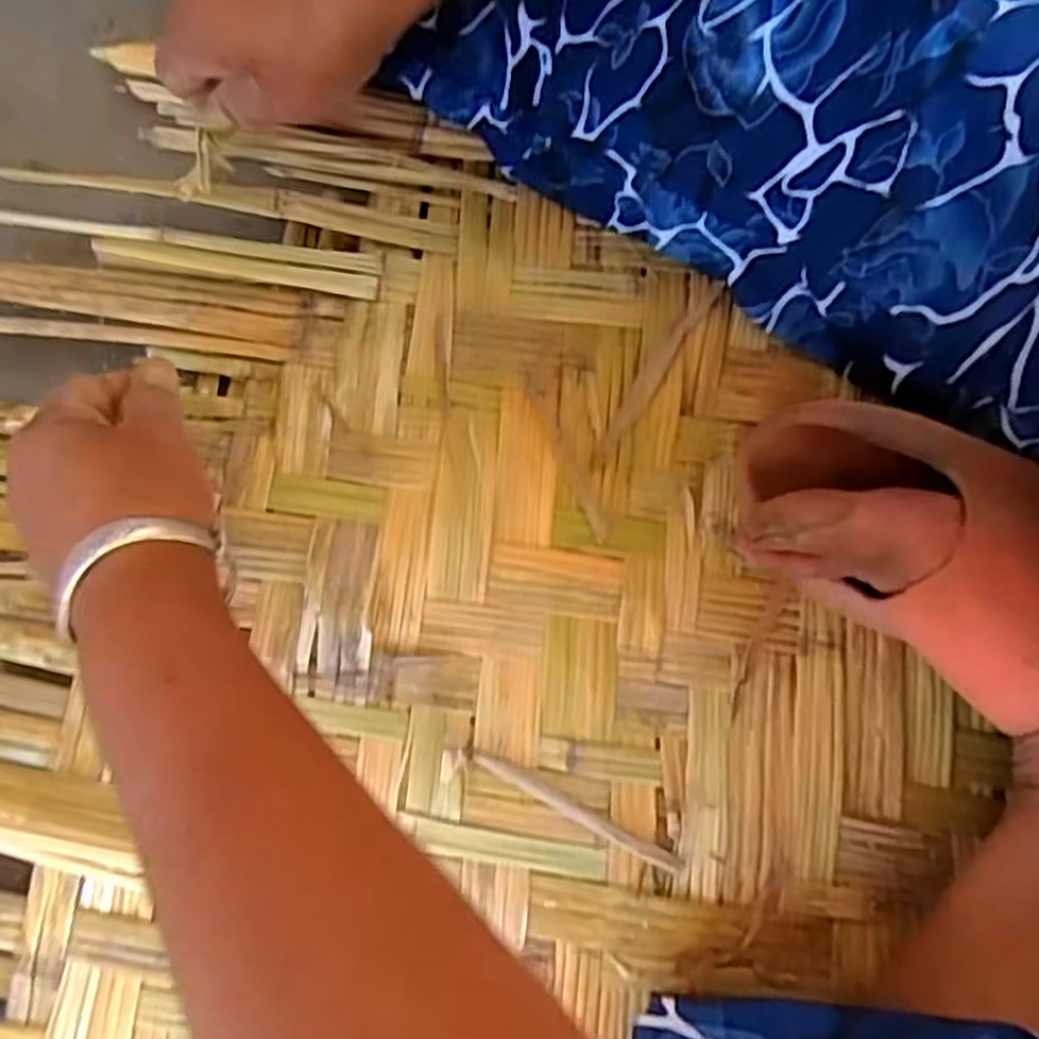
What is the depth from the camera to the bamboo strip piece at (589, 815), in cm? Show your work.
Edges: (469, 751), (683, 872)
Actual size parallel to the image plane ≈ 10.0 cm
Size in pixels = √((683 − 469)² + (872 − 751)²) = 246 px
Focal length ≈ 840 px
Distance = focal length × actual size ÷ size in pixels = 840 × 10.0 ÷ 246 = 34.1 cm
